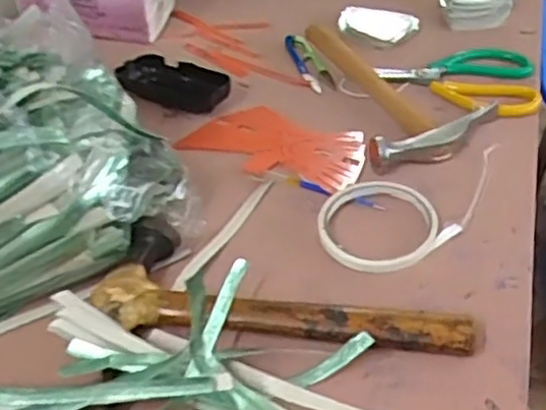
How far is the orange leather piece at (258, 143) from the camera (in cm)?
58.9
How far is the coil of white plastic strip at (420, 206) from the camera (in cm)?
53.1
